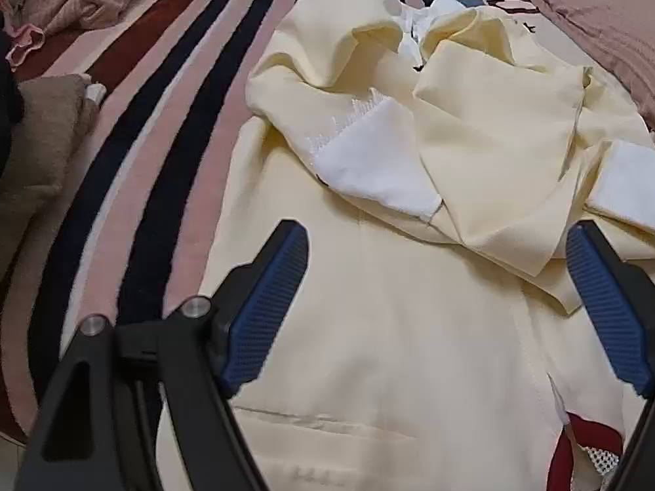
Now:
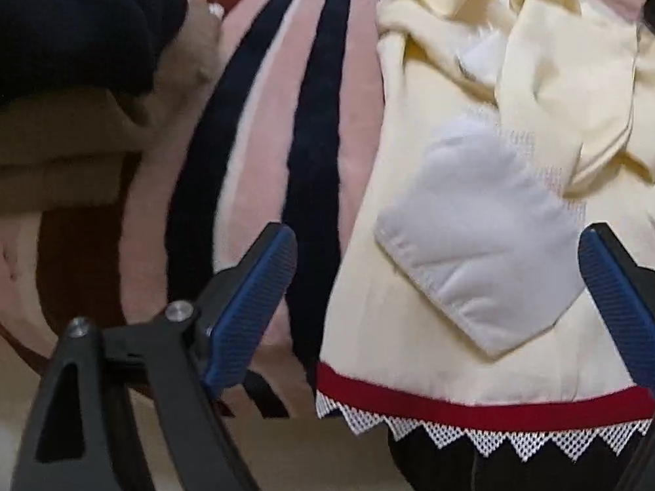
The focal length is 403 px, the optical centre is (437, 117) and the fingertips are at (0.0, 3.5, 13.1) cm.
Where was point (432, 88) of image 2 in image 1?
[285, 192]
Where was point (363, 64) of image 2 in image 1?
[221, 158]
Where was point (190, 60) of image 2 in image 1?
[33, 181]
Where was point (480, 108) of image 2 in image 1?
[340, 218]
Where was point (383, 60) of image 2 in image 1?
[232, 157]
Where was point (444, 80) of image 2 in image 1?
[305, 177]
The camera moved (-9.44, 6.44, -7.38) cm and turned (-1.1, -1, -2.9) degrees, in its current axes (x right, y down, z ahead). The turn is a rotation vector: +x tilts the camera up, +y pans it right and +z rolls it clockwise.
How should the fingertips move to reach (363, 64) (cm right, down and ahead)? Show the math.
Match in image 1: (221, 158)
Lens distortion: too large to triangulate
Estimated depth ≈ 35.4 cm
Right of the camera ≈ -6.7 cm
Down from the camera ≈ -4.7 cm
Offset = (right, down, depth) - fingertips = (-6.7, -4.7, 35.4) - (0.0, 3.5, 13.1) = (-6.7, -8.2, 22.3) cm
Is that point where the fingertips would close? no
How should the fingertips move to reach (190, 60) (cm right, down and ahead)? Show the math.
Match in image 1: (33, 181)
Lens distortion: too large to triangulate
Estimated depth ≈ 24.4 cm
Right of the camera ≈ -17.5 cm
Down from the camera ≈ -4.0 cm
Offset = (right, down, depth) - fingertips = (-17.5, -4.0, 24.4) - (0.0, 3.5, 13.1) = (-17.5, -7.5, 11.3) cm
Is that point where the fingertips would close? no
